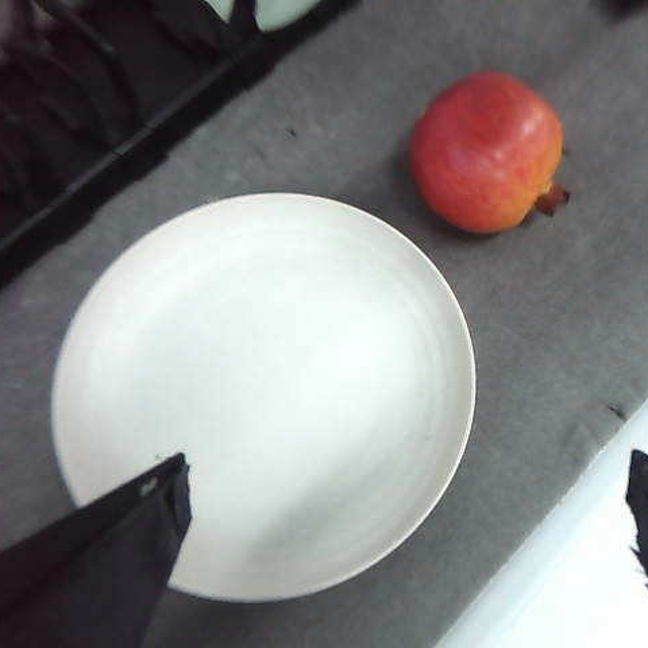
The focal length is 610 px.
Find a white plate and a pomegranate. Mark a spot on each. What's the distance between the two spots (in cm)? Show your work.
White plate: at (274, 338), depth ≈ 33.0 cm
Pomegranate: at (488, 141), depth ≈ 30.1 cm
Gap across the image ≈ 14.8 cm
Depth gap = 33.0 - 30.1 = 2.9 cm
Distance = sqrt(gap across the image^2 + depth gap^2) = sqrt(14.8^2 + 2.9^2) = 15.1 cm
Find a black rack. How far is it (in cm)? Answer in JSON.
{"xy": [88, 97], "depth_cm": 35.1}
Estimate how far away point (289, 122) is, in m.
0.384
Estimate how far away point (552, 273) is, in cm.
35.2
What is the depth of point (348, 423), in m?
0.315
